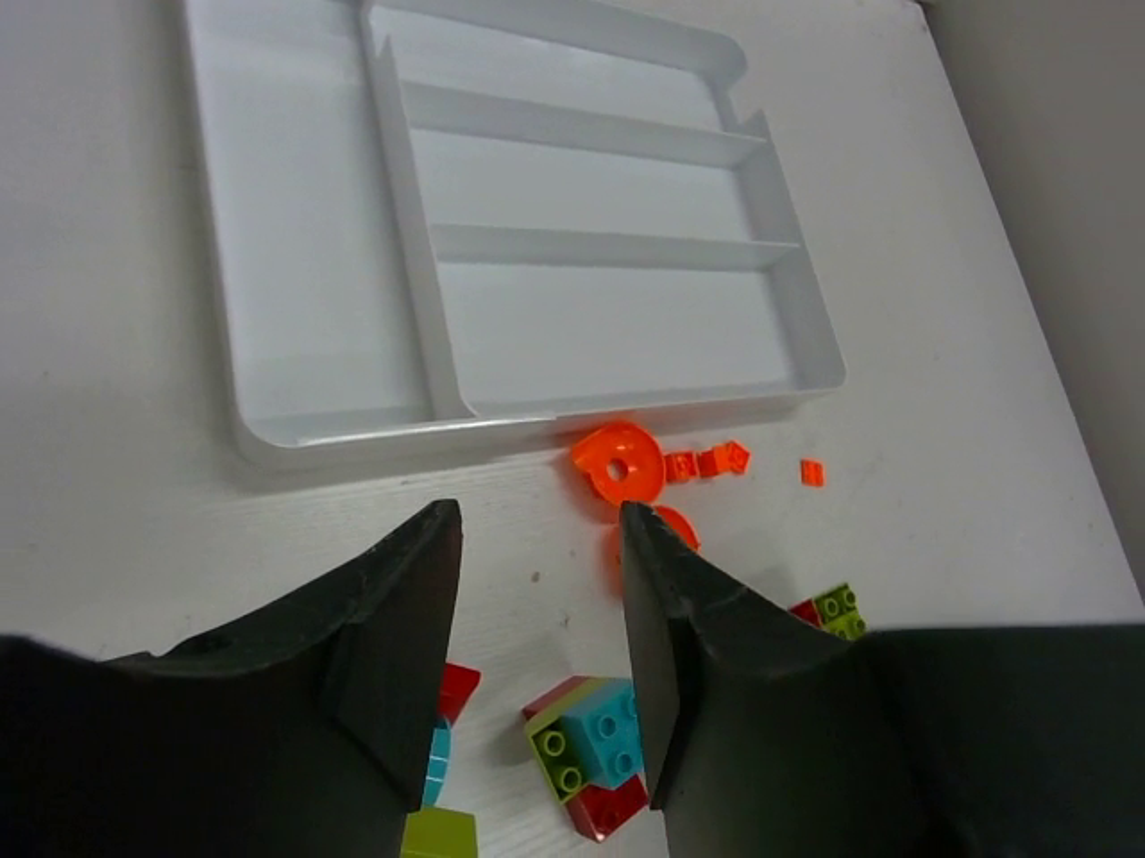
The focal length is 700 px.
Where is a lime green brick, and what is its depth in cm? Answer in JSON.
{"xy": [439, 832], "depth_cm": 23.8}
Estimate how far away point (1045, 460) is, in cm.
59.8
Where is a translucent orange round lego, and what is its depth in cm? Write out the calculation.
Pixel: (618, 456)
Edge pixels: (598, 431), (652, 499)
Span in the image = √((652 - 598)² + (499 - 431)²) = 87 px
Physical span ≈ 4.7 cm
Distance from the camera = focal length · physical span / span in the image = 700 · 4.7 / 87 = 37.8 cm
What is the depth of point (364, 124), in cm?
36.6
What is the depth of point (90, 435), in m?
0.273
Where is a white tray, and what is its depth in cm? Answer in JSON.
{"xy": [585, 231], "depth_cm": 37.9}
